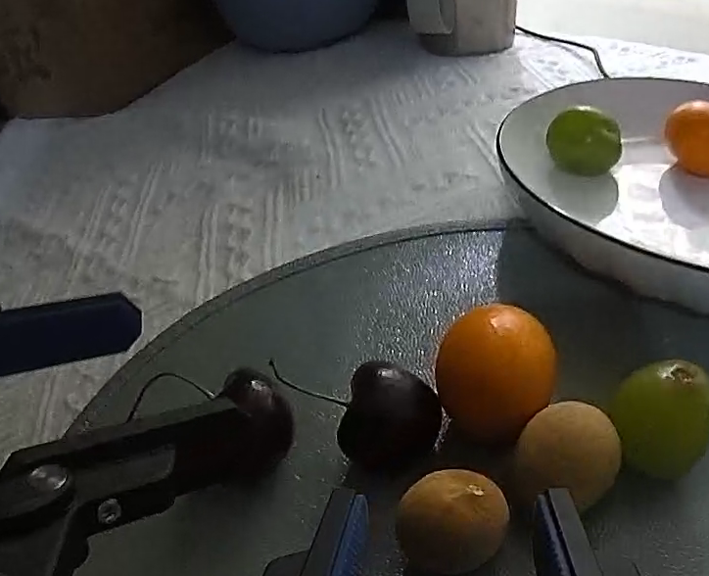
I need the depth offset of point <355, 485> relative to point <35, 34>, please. around -23.7 cm
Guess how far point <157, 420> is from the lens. around 11.5 cm
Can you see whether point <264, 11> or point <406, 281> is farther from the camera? point <264, 11>
